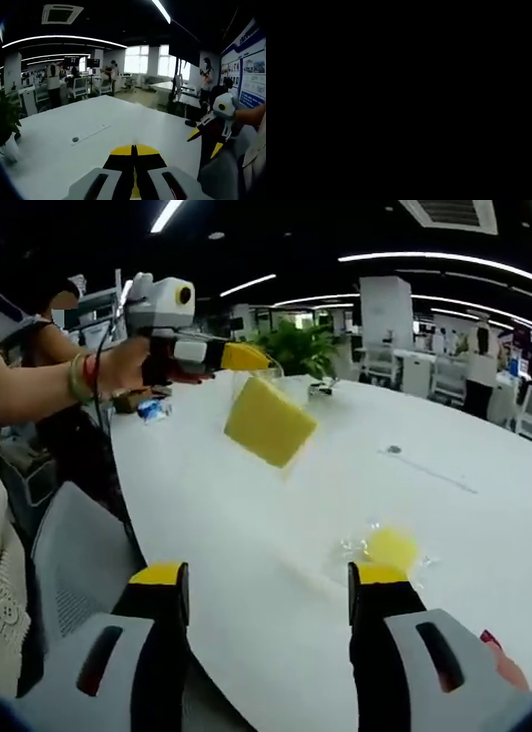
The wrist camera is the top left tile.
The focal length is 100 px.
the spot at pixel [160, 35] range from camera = 3474 mm.
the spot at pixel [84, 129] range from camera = 526 mm.
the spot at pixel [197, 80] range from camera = 3610 mm.
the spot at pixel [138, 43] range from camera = 4710 mm.
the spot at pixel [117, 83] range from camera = 4165 mm.
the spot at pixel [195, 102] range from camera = 860 mm.
